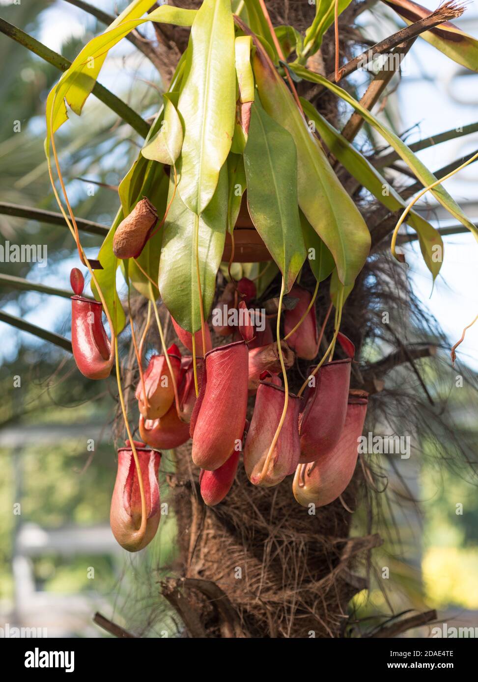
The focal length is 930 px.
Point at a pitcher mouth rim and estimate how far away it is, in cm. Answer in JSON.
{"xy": [331, 363], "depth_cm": 98.1}
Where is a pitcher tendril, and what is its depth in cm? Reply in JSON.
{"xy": [286, 386], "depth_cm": 91.3}
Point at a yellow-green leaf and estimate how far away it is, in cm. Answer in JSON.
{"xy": [316, 178], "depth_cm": 98.9}
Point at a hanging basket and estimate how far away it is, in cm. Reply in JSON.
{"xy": [246, 240], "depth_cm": 106.3}
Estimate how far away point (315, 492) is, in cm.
98.6
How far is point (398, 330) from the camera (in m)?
1.343
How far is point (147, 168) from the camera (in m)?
1.008
